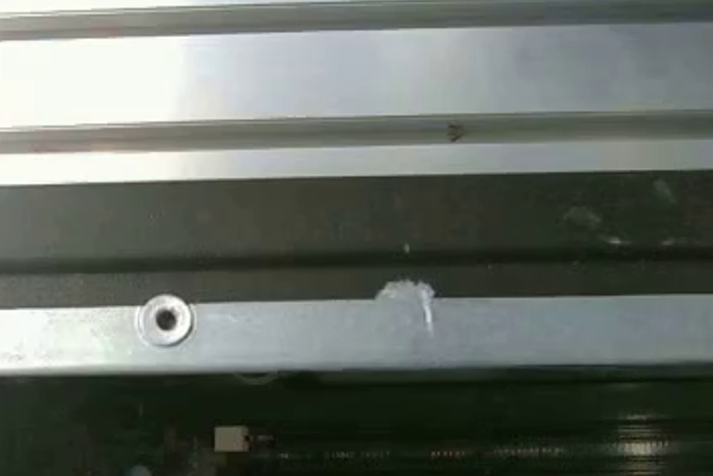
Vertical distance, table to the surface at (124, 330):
18 centimetres
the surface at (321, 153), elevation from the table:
0 centimetres
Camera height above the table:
25 centimetres
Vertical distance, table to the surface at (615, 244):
18 centimetres
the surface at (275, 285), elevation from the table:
18 centimetres
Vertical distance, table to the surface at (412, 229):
18 centimetres
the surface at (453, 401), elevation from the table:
3 centimetres
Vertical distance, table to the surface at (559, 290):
18 centimetres
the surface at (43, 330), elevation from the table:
18 centimetres
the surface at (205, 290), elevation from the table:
18 centimetres
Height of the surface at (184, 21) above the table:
0 centimetres
